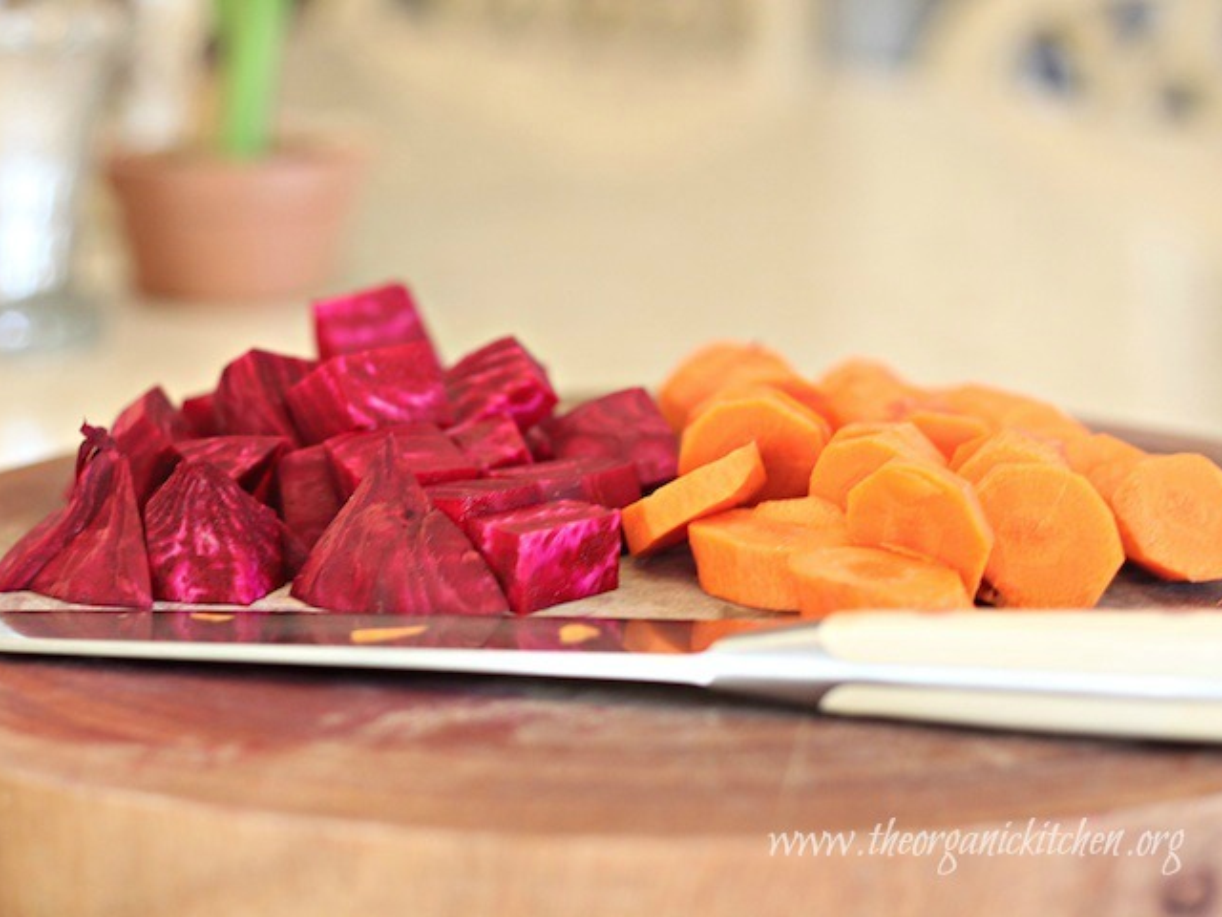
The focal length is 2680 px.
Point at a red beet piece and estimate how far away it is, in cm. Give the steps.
Position in the image: (396, 554)
Edges: (325, 532), (501, 589)
Size in the image = sqrt((501 - 325)^2 + (589 - 532)^2) = 185 px
Actual size: about 3.2 cm
Distance = focal length * actual size / size in the image = 2680 * 3.2 / 185 = 46.4 cm
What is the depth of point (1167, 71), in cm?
121.1
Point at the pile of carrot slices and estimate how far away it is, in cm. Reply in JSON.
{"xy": [921, 491], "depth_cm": 46.0}
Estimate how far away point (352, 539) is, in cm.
47.3
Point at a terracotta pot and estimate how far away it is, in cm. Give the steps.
Position in the image: (233, 220)
Edges: (125, 228), (346, 214)
Size in the image = sqrt((346 - 125)^2 + (228 - 214)^2) = 221 px
Actual size: about 8.2 cm
Distance = focal length * actual size / size in the image = 2680 * 8.2 / 221 = 99.4 cm
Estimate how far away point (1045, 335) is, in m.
0.999
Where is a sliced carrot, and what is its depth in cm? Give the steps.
Position in the image: (873, 581)
Edges: (789, 574), (965, 587)
Size in the image = sqrt((965 - 789)^2 + (587 - 574)^2) = 176 px
Actual size: about 3.0 cm
Distance = focal length * actual size / size in the image = 2680 * 3.0 / 176 = 45.7 cm
